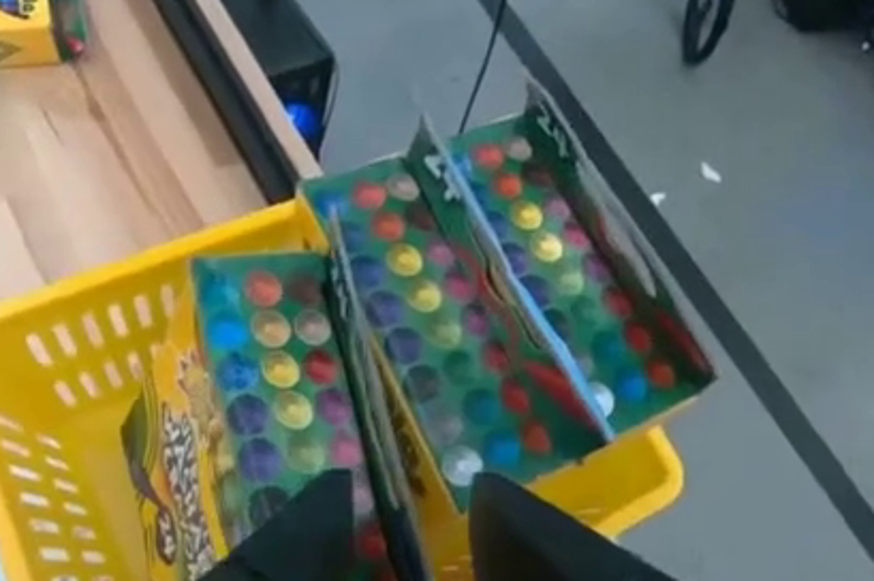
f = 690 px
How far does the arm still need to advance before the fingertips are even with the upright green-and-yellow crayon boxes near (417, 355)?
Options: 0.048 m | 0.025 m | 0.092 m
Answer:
0.025 m
